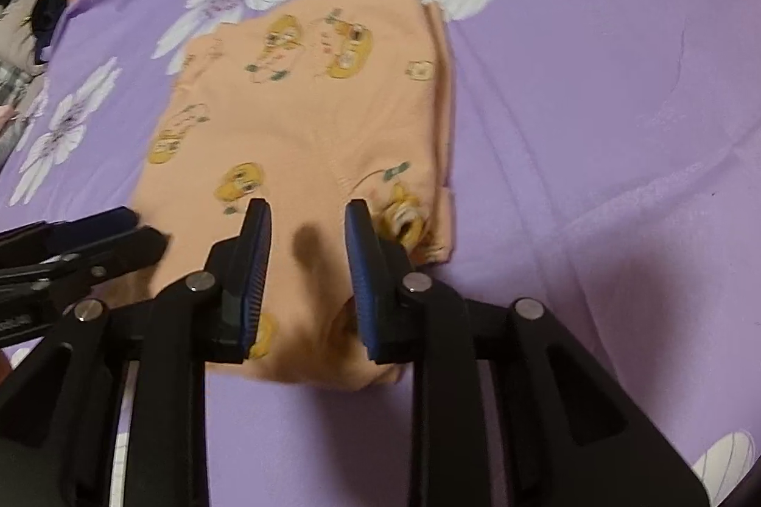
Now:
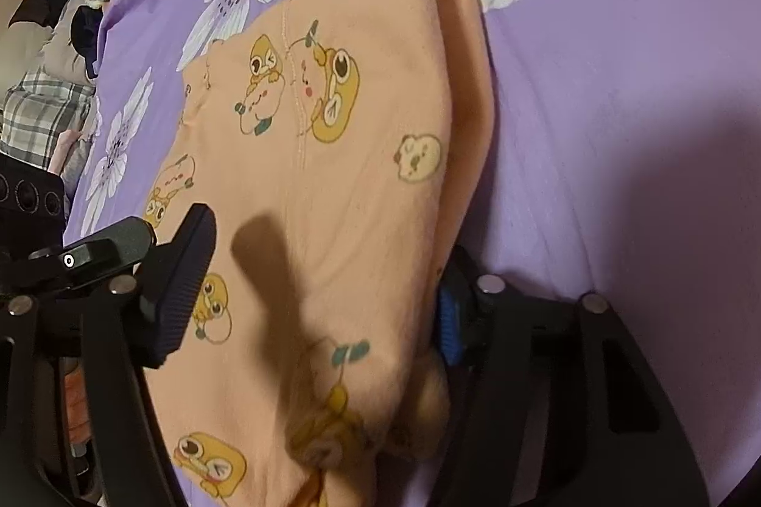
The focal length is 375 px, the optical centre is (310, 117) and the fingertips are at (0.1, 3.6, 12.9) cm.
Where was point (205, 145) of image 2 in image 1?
[213, 96]
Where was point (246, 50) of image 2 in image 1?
[261, 29]
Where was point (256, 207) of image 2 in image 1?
[280, 121]
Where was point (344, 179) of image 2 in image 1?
[365, 94]
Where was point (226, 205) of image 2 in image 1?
[250, 127]
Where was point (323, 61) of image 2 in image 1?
[344, 31]
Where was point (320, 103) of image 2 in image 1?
[336, 57]
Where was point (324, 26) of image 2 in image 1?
[346, 11]
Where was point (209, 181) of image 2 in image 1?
[225, 117]
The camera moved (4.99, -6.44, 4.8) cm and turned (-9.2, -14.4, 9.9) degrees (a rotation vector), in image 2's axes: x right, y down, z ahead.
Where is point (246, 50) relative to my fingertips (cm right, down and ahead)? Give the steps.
Same point in image 1: (261, 29)
Lens distortion: small
Without the rotation = (261, 29) rotated by (9.2, 14.4, -9.9) degrees = (335, -35)
Shift in x = 335 - 246 = 89 px
Pixels from centre = 335 - 310 = 25 px
Depth = (focal length * move right - pixels from centre * move ahead) / shift = (375 * 4.99 - 25 * 4.8) / 89 = (1871.25 - 120) / 89 = 1751.25 / 89 = 19.7 cm
Right of the camera = (x - centre x) * depth / focal length = (246 - 310) * 19.7 / 375 = -3.4 cm
Down from the camera = (y - centre y) * depth / focal length = (50 - 117) * 19.7 / 375 = -3.5 cm
Offset = (right, down, depth) - fingertips = (-3.4, -3.5, 19.7) - (0.1, 3.6, 12.9) = (-3.5, -7.1, 6.8) cm
Would closing now pinch that exact spot? no
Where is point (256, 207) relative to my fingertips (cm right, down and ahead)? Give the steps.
Same point in image 1: (280, 121)
Lens distortion: small
Without the rotation = (280, 121) rotated by (9.2, 14.4, -9.9) degrees = (371, 57)
Shift in y = 57 - 207 = -150 px
Pixels from centre = 57 - 117 = -60 px
Depth = (focal length * move down - pixels from centre * move ahead) / shift = (375 * (-6.44) - (-60) * 4.8) / (-150) = (-2415 - (-288)) / (-150) = -2127 / (-150) = 14.2 cm
Right of the camera = (x - centre x) * depth / focal length = (256 - 310) * 14.2 / 375 = -2.0 cm
Down from the camera = (y - centre y) * depth / focal length = (207 - 117) * 14.2 / 375 = 3.4 cm
Offset = (right, down, depth) - fingertips = (-2.0, 3.4, 14.2) - (0.1, 3.6, 12.9) = (-2.1, -0.2, 1.3) cm
Would closing now pinch that exact spot? maybe
